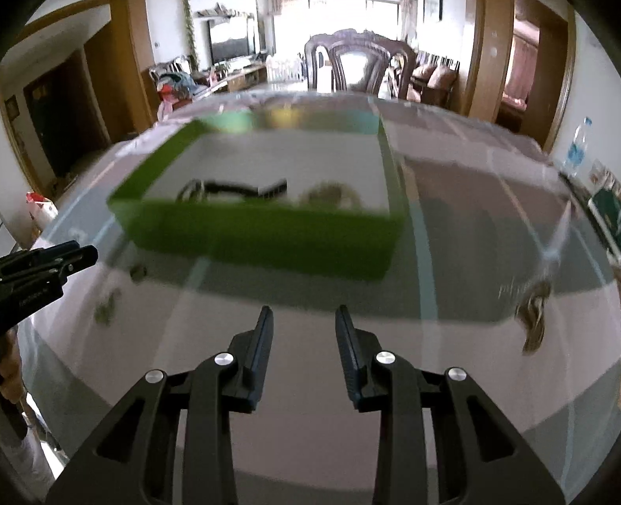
less depth (the dark chair seen at (357, 61) vs the spot at (303, 187)): the spot at (303, 187)
real distance the green tray seen at (262, 240) to the spot at (452, 327): 17 cm
greater camera distance (the spot at (381, 139), the spot at (452, 327)): the spot at (381, 139)
the green tray seen at (262, 240) depth value: 18 cm
range to the spot at (437, 100): 188 cm
camera range to the spot at (148, 84): 197 cm
3D distance between the dark chair seen at (357, 61) and the spot at (303, 187): 86 cm
straight-line distance the spot at (469, 332) to the spot at (147, 216): 30 cm
